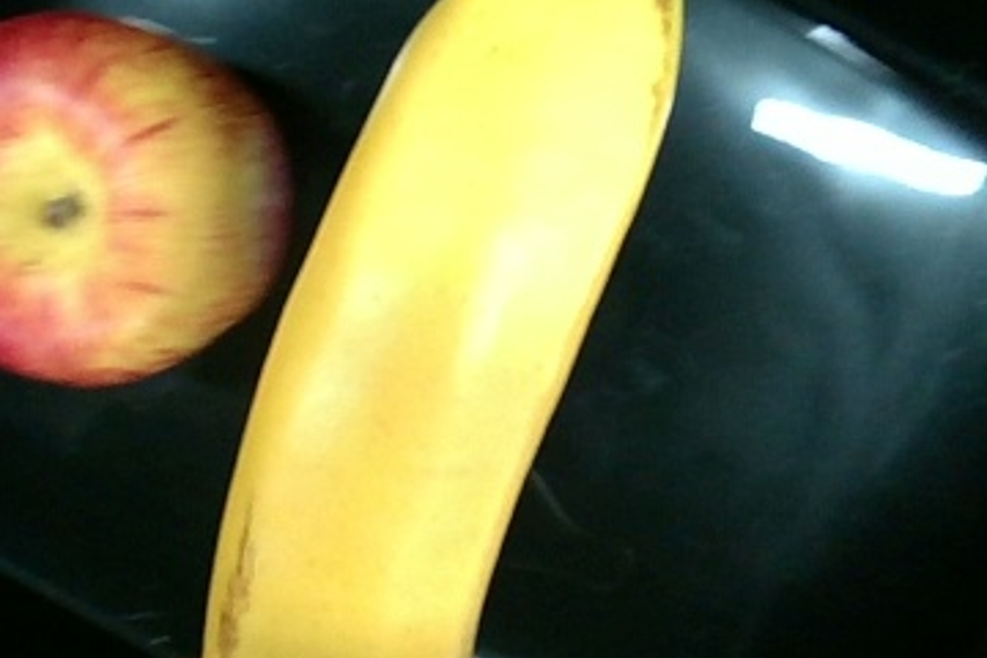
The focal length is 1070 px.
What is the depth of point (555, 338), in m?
0.13
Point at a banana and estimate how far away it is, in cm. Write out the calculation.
Pixel: (451, 281)
Opposite edges: (255, 398), (526, 467)
Size in pixels = sqrt((526 - 255)**2 + (467 - 398)**2) = 280 px
Actual size ~ 3.5 cm
Depth = focal length * actual size / size in pixels = 1070 * 3.5 / 280 = 13.4 cm
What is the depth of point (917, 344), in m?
0.25
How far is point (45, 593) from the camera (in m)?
0.28
